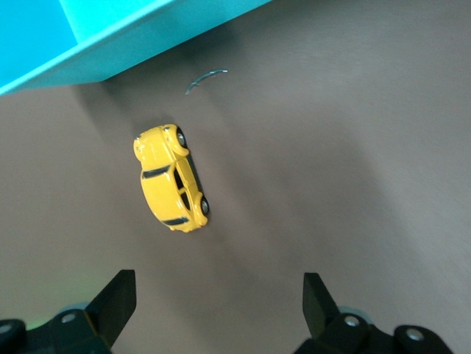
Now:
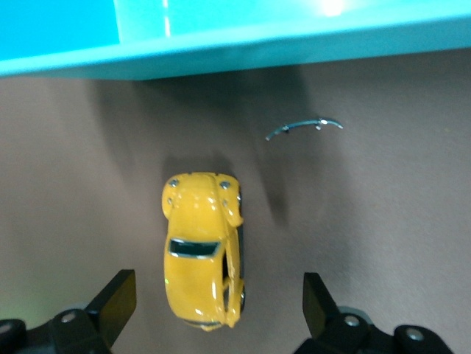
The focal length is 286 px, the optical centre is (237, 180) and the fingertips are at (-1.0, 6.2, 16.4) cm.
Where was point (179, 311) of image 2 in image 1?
[158, 213]
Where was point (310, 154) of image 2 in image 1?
[213, 96]
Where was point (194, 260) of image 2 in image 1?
[156, 177]
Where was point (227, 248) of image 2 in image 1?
[177, 167]
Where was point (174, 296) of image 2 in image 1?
[152, 204]
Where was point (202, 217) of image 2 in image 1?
[157, 152]
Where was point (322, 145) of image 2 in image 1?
[219, 87]
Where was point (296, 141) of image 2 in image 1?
[204, 90]
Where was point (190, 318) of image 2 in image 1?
[166, 218]
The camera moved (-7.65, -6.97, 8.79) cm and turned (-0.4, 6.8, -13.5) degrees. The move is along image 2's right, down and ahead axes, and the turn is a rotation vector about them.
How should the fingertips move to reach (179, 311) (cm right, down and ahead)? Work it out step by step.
Match in image 1: (158, 213)
Lens distortion: small
Corrected for the turn = (158, 213) rotated by (0.4, -6.8, 13.5) degrees = (115, 188)
Shift in y = 188 - 311 = -123 px
Pixels from centre = 188 - 180 = 8 px
Depth = (focal length * move down - pixels from centre * move ahead) / shift = (286 * (-6.97) - 8 * 8.79) / (-123) = (-1993.42 - 70.32) / (-123) = -2063.74 / (-123) = 16.8 cm
Right of the camera = (x - centre x) * depth / focal length = (179 - 237) * 16.8 / 286 = -3.4 cm
Down from the camera = (y - centre y) * depth / focal length = (311 - 180) * 16.8 / 286 = 7.7 cm
From the fingertips = (right, down, depth) - fingertips = (-3.4, 7.7, 16.8) - (-1.0, 6.2, 16.4) = (-2.4, 1.5, 0.4) cm
Between the fingers? maybe
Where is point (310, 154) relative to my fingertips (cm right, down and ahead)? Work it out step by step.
Match in image 1: (213, 96)
Lens distortion: small
Corrected for the turn = (213, 96) rotated by (0.4, -6.8, 13.5) degrees = (200, 85)
Shift in x = 200 - 310 = -110 px
Pixels from centre = 200 - 237 = -37 px
Depth = (focal length * move right - pixels from centre * move ahead) / shift = (286 * (-7.65) - (-37) * 8.79) / (-110) = (-2187.9 - (-325.23)) / (-110) = -1862.67 / (-110) = 16.9 cm
Right of the camera = (x - centre x) * depth / focal length = (310 - 237) * 16.9 / 286 = 4.3 cm
Down from the camera = (y - centre y) * depth / focal length = (154 - 180) * 16.9 / 286 = -1.5 cm
From the fingertips = (right, down, depth) - fingertips = (4.3, -1.5, 16.9) - (-1.0, 6.2, 16.4) = (5.3, -7.7, 0.5) cm
Between the fingers? no
